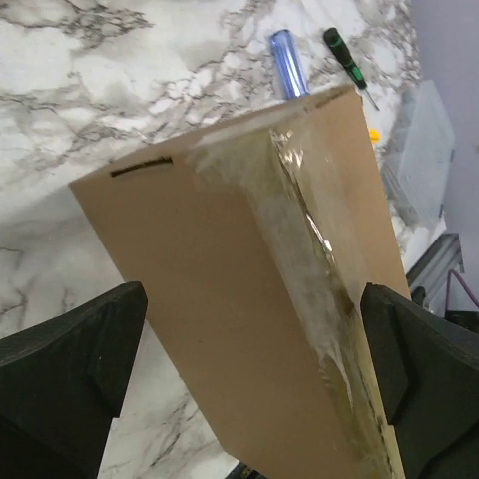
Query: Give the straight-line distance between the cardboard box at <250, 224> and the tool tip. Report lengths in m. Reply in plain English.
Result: The distance separating the cardboard box at <250, 224> from the fingertips is 0.027 m.
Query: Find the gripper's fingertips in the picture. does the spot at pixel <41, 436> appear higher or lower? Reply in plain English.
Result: In the picture, the spot at pixel <41, 436> appears lower than the gripper's fingertips.
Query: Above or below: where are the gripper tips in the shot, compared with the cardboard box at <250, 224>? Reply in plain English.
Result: In the shot, the gripper tips are below the cardboard box at <250, 224>.
